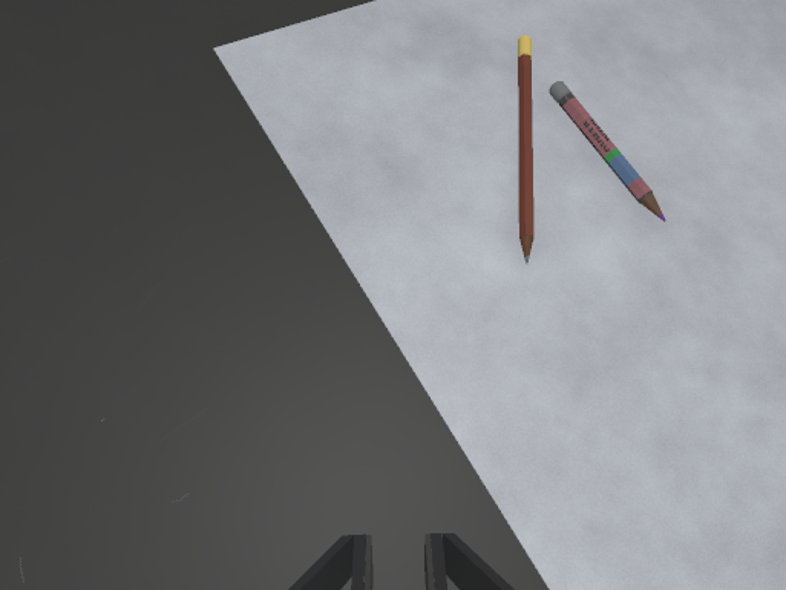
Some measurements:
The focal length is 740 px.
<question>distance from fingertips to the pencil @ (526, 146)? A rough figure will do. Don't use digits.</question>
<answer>twenty-nine centimetres</answer>
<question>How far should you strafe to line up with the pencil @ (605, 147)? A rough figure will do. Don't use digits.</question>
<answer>eleven centimetres right</answer>
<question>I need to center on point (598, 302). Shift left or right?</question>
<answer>right</answer>
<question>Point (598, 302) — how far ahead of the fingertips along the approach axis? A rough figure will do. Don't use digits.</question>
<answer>twenty-two centimetres</answer>
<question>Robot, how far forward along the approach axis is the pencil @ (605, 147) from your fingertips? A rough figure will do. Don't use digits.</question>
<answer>twenty-nine centimetres</answer>
